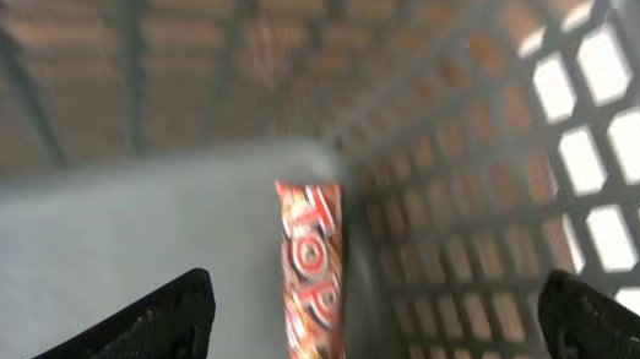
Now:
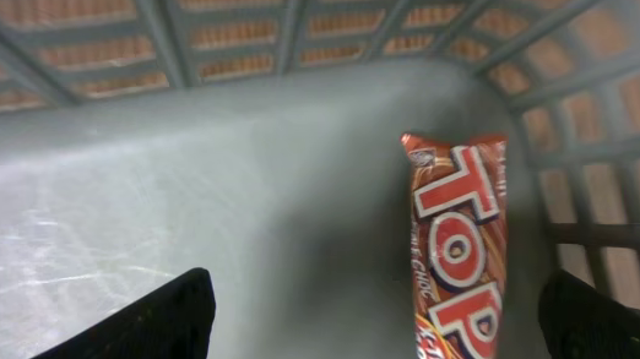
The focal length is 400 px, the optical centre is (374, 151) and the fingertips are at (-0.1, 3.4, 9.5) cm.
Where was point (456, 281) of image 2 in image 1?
[310, 272]
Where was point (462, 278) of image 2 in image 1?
[314, 271]
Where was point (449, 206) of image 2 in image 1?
[305, 226]
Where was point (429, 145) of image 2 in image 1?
[291, 187]
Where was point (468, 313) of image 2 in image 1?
[317, 291]
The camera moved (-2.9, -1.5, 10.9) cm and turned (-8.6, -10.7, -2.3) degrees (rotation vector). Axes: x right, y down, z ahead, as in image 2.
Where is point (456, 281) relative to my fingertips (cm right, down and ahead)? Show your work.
In image 1: (310, 272)
Lens distortion: small
With the camera's turn undone = (310, 272) rotated by (8.6, 10.7, 2.3) degrees = (383, 207)
Shift in y = 207 - 281 = -74 px
Pixels from centre = 207 - 151 = 56 px
Depth = (focal length * move down - pixels from centre * move ahead) / shift = (400 * (-1.5) - 56 * 10.9) / (-74) = (-600 - 610.4) / (-74) = -1210.4 / (-74) = 16.4 cm
Right of the camera = (x - centre x) * depth / focal length = (456 - 374) * 16.4 / 400 = 3.4 cm
Down from the camera = (y - centre y) * depth / focal length = (281 - 151) * 16.4 / 400 = 5.3 cm
From the fingertips = (right, down, depth) - fingertips = (3.4, 5.3, 16.4) - (-0.1, 3.4, 9.5) = (3.5, 1.9, 6.9) cm
Between the fingers? no
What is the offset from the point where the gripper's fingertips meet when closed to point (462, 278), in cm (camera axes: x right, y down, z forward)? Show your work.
In image 1: (314, 271)
Lens distortion: small
With the camera's turn undone = (314, 271) rotated by (8.6, 10.7, 2.3) degrees = (387, 206)
Shift in x = 387 - 462 = -75 px
Pixels from centre = 387 - 374 = 13 px
Depth = (focal length * move right - pixels from centre * move ahead) / shift = (400 * (-2.9) - 13 * 10.9) / (-75) = (-1160 - 141.7) / (-75) = -1301.7 / (-75) = 17.4 cm
Right of the camera = (x - centre x) * depth / focal length = (462 - 374) * 17.4 / 400 = 3.8 cm
Down from the camera = (y - centre y) * depth / focal length = (278 - 151) * 17.4 / 400 = 5.5 cm
From the fingertips = (right, down, depth) - fingertips = (3.8, 5.5, 17.4) - (-0.1, 3.4, 9.5) = (3.9, 2.1, 7.9) cm
Between the fingers? no
